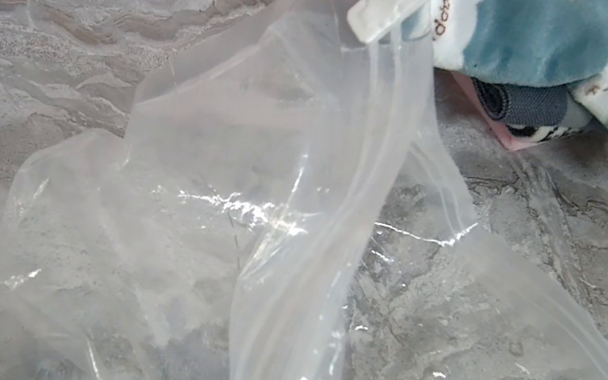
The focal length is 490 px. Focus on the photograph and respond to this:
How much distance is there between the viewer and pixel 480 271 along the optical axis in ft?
1.304

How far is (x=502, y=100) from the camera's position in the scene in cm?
43.1

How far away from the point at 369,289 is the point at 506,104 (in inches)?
7.52

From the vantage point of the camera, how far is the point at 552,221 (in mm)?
468

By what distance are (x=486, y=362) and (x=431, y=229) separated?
0.096 meters

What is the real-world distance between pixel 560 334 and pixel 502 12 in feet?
0.759

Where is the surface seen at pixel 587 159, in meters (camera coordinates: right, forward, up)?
(0.278, 0.541, 0.025)

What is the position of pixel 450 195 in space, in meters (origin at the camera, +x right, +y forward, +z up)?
(0.116, 0.425, -0.006)

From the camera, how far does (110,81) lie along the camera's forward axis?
1.078 ft

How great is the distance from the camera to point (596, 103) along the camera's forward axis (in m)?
0.426

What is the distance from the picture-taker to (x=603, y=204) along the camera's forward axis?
0.515 m

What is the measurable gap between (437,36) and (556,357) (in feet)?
0.782

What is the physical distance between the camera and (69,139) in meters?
0.294

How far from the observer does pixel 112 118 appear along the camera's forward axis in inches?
12.42

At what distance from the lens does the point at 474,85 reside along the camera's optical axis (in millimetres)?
458

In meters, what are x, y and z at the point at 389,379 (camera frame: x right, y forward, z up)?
(0.052, 0.314, -0.113)

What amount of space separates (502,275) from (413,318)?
0.100 meters
